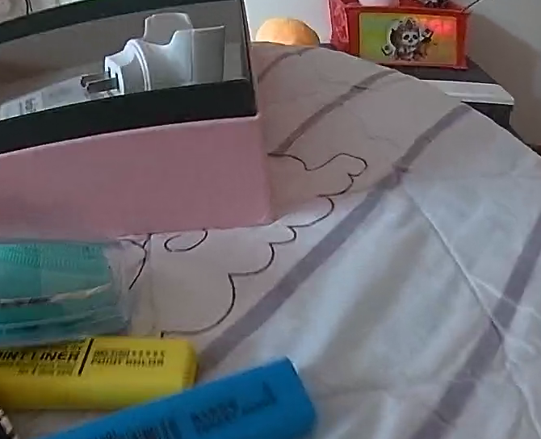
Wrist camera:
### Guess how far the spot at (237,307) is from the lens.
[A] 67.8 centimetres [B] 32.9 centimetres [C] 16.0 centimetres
[C]

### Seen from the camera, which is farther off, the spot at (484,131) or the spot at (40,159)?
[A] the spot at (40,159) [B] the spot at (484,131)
[B]

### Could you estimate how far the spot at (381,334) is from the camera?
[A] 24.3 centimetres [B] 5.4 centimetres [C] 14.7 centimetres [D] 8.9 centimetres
[C]

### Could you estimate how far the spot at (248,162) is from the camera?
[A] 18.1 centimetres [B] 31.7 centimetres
[A]

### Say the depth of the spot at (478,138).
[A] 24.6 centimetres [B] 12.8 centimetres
[A]

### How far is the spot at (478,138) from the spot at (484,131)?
1.1 centimetres

